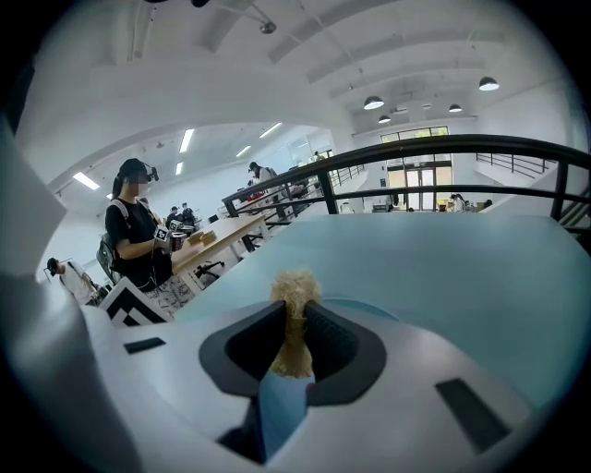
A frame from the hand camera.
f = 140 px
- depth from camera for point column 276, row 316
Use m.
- 0.086 meters
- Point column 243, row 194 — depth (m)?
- 1.394 meters
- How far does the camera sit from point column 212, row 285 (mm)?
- 406 millimeters
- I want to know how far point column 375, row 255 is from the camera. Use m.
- 0.313 meters
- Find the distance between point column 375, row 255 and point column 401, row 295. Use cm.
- 12.7 centimeters
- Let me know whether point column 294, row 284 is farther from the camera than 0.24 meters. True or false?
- false
